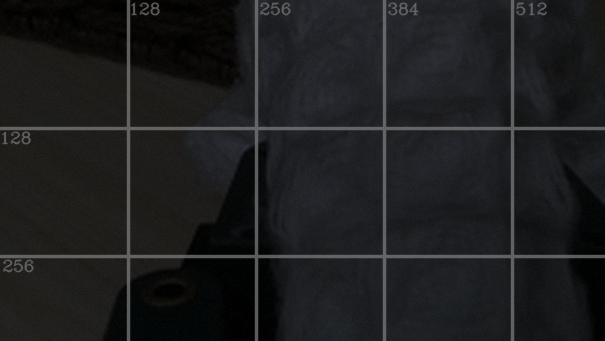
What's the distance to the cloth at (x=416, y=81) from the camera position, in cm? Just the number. 6.8
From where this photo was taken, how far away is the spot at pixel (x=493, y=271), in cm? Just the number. 6.1
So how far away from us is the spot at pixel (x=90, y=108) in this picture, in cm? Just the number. 19.4
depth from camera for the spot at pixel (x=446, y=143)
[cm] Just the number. 6.5
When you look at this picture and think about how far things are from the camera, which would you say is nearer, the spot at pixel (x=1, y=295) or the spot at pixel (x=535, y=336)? spot at pixel (x=535, y=336)
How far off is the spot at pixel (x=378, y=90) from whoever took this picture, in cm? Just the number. 7.0
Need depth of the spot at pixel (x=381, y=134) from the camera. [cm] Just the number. 6.7
